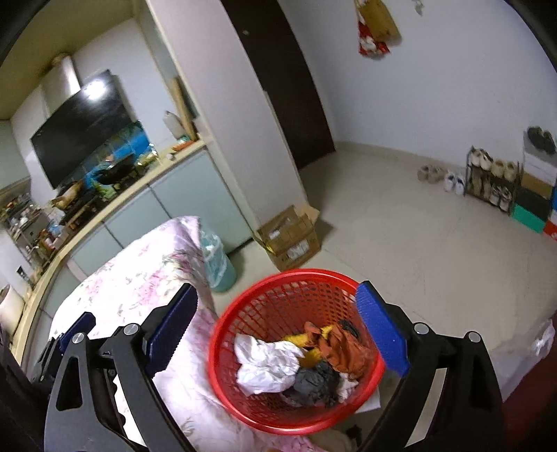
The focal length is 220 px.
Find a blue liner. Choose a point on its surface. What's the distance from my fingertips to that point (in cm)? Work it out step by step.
Where the fingertips would meet: pixel (278, 287), depth ≈ 12.9 cm
Blue liner: pixel (217, 264), depth ≈ 111.2 cm
Forward = object depth - fingertip depth = 111.2 - 12.9 = 98.3 cm
Right of the fingertips ≈ -31.8 cm
Down from the fingertips ≈ 16.0 cm
Total distance = √(forward² + right² + down²) = √(98.3² + (-31.8)² + 16.0²) = 104.5 cm
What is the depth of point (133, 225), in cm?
102.5
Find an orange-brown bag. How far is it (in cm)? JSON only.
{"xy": [344, 351], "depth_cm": 21.5}
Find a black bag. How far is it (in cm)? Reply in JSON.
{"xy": [317, 377], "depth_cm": 20.8}
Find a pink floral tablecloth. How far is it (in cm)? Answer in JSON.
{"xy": [139, 285], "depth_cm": 35.2}
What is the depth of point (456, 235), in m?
0.864
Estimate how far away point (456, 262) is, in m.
0.765
